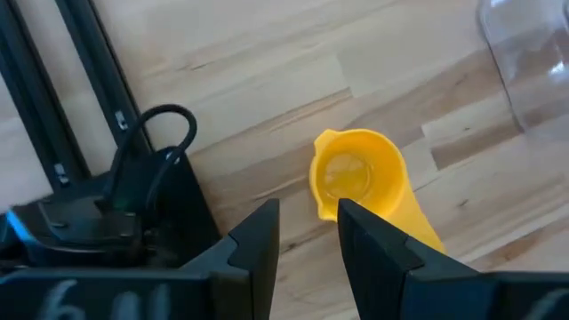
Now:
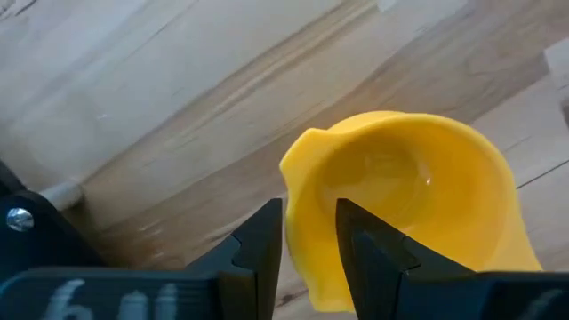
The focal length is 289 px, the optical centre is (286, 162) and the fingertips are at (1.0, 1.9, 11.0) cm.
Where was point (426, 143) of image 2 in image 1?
[371, 153]
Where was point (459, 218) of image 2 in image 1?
[385, 188]
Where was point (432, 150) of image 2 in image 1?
[374, 157]
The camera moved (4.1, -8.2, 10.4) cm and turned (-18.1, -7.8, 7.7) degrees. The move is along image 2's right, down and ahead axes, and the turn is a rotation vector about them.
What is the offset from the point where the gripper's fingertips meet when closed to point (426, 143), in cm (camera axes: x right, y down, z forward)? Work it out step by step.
Same point in image 1: (371, 153)
Lens distortion: small
Corrected for the turn = (371, 153) rotated by (18.1, 7.8, -7.7) degrees = (415, 38)
Shift in y = 38 − 143 = -105 px
Pixels from centre = 38 − 162 = -124 px
Depth = (focal length × move down − pixels from centre × move ahead) ÷ shift = (289 × (-8.2) − (-124) × 10.4) ÷ (-105) = (-2369.8 − (-1289.6)) ÷ (-105) = -1080.2 ÷ (-105) = 10.3 cm
Right of the camera = (x − centre x) × depth ÷ focal length = (426 − 286) × 10.3 ÷ 289 = 5.0 cm
Down from the camera = (y − centre y) × depth ÷ focal length = (143 − 162) × 10.3 ÷ 289 = -0.7 cm
From the fingertips = (right, down, depth) − fingertips = (5.0, -0.7, 10.3) − (1.0, 1.9, 11.0) = (4.0, -2.6, -0.7) cm
Between the fingers? no
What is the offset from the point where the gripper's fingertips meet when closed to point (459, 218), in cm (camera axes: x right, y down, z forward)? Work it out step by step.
Same point in image 1: (385, 188)
Lens distortion: small
Corrected for the turn = (385, 188) rotated by (18.1, 7.8, -7.7) degrees = (432, 77)
Shift in y = 77 − 218 = -141 px
Pixels from centre = 77 − 162 = -85 px
Depth = (focal length × move down − pixels from centre × move ahead) ÷ shift = (289 × (-8.2) − (-85) × 10.4) ÷ (-141) = (-2369.8 − (-884)) ÷ (-141) = -1485.8 ÷ (-141) = 10.5 cm
Right of the camera = (x − centre x) × depth ÷ focal length = (459 − 286) × 10.5 ÷ 289 = 6.3 cm
Down from the camera = (y − centre y) × depth ÷ focal length = (218 − 162) × 10.5 ÷ 289 = 2.0 cm
From the fingertips = (right, down, depth) − fingertips = (6.3, 2.0, 10.5) − (1.0, 1.9, 11.0) = (5.3, 0.1, -0.5) cm
Between the fingers? no
